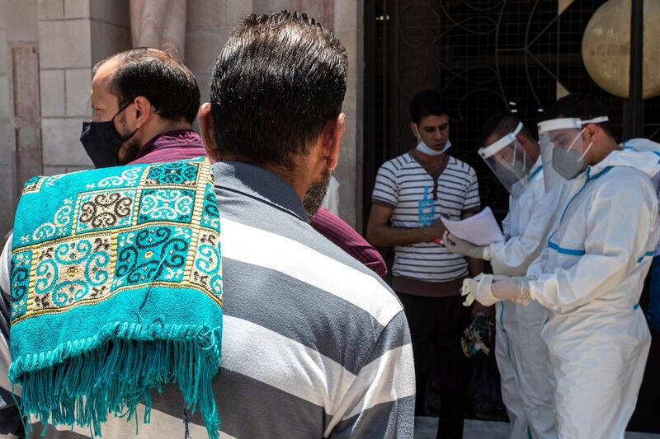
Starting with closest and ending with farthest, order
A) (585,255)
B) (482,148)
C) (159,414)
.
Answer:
(159,414), (585,255), (482,148)

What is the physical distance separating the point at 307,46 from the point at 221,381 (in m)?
0.52

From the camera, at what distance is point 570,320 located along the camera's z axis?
3.73 m

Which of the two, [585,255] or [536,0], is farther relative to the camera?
[536,0]

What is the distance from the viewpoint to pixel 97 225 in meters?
1.14

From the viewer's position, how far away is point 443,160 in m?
4.96

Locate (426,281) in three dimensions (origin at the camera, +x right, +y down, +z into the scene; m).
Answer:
(0.56, 0.36, 4.77)

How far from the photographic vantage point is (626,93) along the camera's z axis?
530 cm

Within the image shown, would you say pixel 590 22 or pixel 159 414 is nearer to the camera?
pixel 159 414

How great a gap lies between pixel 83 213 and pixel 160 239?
0.41 ft

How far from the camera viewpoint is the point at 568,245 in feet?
12.1

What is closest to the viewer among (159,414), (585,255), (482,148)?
(159,414)

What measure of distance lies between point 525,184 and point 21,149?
3256 millimetres

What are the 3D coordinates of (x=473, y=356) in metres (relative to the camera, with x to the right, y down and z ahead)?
(0.86, 0.82, 4.92)

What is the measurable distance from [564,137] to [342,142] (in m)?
1.66

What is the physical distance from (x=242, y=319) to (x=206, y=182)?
0.70 ft

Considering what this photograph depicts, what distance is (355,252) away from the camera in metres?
2.10

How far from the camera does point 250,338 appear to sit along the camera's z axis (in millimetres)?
1097

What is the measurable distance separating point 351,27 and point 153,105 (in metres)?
2.79

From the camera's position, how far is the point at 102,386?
1.08m

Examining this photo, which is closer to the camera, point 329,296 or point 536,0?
point 329,296

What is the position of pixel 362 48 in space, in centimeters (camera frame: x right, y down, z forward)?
(21, -112, 537)

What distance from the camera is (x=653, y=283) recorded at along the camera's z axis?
4.39 meters
